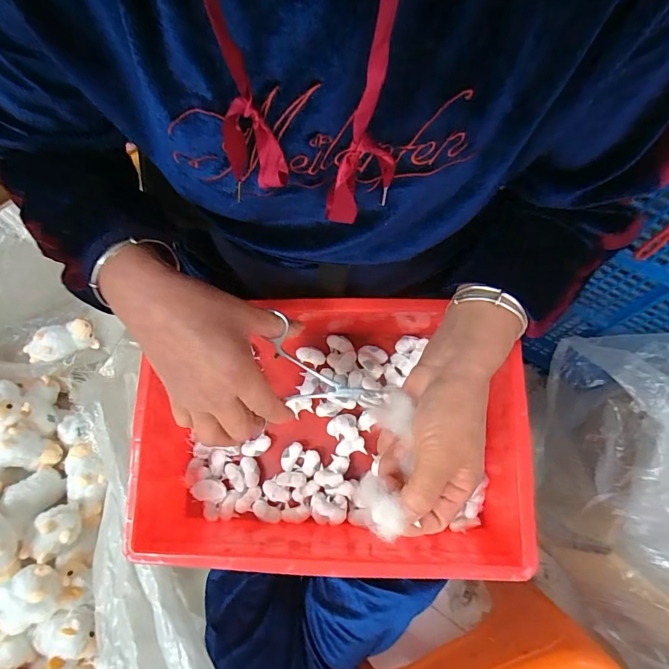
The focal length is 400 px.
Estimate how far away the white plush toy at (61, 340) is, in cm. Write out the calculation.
Opposite edges: (23, 352), (93, 329)
Physical size ≈ 14.4 cm
Size in the image = √((93 - 23)² + (352 - 329)²) = 74 px
Distance = focal length · physical size / size in the image = 400 · 14.4 / 74 = 77.8 cm
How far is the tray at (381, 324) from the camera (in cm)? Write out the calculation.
Opposite edges: (131, 438), (531, 438)
Physical size ≈ 41.8 cm
Size in the image = 531 - 131 = 400 px
Distance = focal length · physical size / size in the image = 400 · 41.8 / 400 = 41.8 cm
